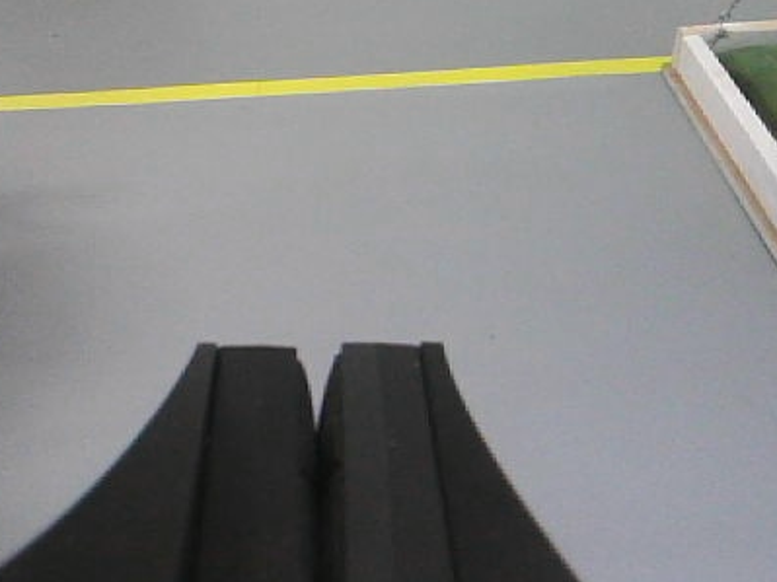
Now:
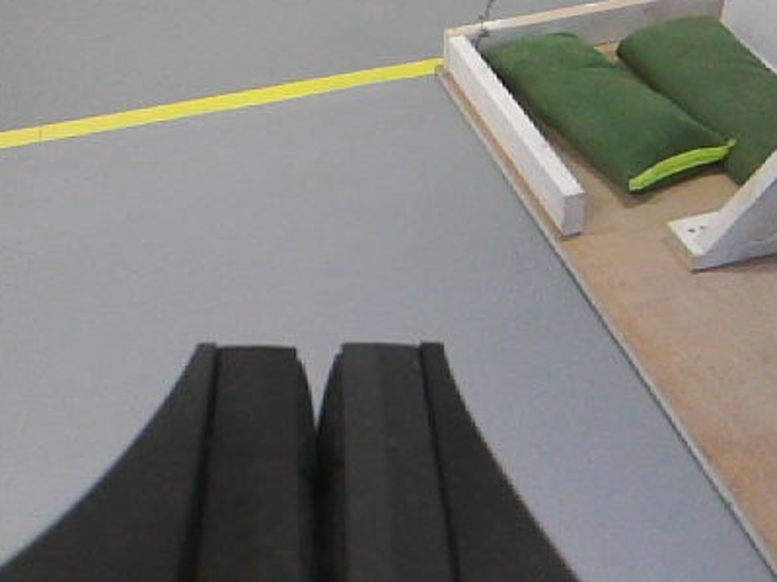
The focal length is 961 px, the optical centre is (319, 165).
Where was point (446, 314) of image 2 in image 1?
[656, 319]
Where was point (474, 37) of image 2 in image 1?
[710, 38]
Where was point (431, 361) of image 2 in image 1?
on the gripper
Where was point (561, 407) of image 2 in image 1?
[776, 433]
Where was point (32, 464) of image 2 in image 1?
hidden
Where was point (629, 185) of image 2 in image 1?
out of view
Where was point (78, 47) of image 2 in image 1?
[299, 10]
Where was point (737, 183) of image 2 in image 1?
out of view
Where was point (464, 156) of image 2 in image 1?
[687, 161]
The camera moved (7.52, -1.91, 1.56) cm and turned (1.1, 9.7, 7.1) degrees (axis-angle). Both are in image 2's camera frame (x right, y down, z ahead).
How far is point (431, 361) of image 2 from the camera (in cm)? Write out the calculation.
In image 1: it moves with the camera, so can't triangulate
Depth by eye ≈ 13.7 cm
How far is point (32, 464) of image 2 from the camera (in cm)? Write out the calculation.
In image 1: hidden, so can't triangulate
Depth by eye ≈ 119.6 cm
